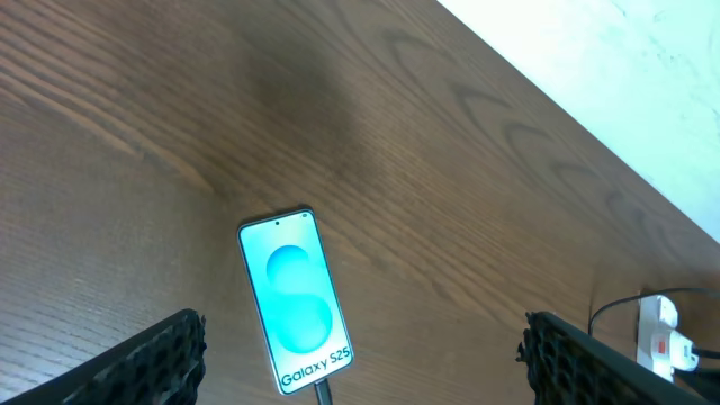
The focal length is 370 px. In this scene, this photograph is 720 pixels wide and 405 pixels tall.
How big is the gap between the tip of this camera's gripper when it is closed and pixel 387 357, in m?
0.287

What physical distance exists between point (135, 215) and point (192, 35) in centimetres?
16.3

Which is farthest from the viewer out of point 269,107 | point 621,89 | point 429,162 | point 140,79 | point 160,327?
point 621,89

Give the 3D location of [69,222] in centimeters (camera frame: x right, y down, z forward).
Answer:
(-20.7, 1.3, 25.5)

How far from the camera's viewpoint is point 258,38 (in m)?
0.345

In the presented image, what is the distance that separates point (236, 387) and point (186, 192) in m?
0.161

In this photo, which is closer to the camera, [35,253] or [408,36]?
[35,253]

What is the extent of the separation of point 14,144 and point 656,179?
869mm

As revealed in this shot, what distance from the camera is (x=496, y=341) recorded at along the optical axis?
42.7 centimetres

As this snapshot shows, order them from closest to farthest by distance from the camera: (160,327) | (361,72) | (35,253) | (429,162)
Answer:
(160,327) → (35,253) → (361,72) → (429,162)

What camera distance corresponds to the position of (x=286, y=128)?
0.344 metres

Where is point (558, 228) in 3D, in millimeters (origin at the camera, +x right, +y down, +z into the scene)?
(276, 36, 516)

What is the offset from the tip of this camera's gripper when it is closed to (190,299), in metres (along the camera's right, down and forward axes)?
(-0.134, 0.041, 0.188)

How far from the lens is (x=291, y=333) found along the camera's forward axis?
0.309 m

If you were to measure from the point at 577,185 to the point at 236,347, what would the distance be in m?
0.523

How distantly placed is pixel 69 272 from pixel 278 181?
0.165m

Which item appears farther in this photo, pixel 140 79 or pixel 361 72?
pixel 361 72

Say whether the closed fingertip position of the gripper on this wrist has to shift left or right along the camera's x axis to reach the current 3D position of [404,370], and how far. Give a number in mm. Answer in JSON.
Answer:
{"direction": "right", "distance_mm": 42}

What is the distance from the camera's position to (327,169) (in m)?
0.358

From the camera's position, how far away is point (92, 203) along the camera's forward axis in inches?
10.36

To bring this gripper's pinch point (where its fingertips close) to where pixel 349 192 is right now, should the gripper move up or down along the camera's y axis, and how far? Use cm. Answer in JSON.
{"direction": "up", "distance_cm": 4.4}

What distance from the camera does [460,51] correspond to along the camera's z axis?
18.77 inches

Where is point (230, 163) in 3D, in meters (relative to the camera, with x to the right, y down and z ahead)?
(-0.115, -0.034, 0.314)

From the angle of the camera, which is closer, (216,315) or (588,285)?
(216,315)

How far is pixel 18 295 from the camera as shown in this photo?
23.6cm

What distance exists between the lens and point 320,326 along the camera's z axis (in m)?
0.320

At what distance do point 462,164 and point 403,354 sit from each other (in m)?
0.229
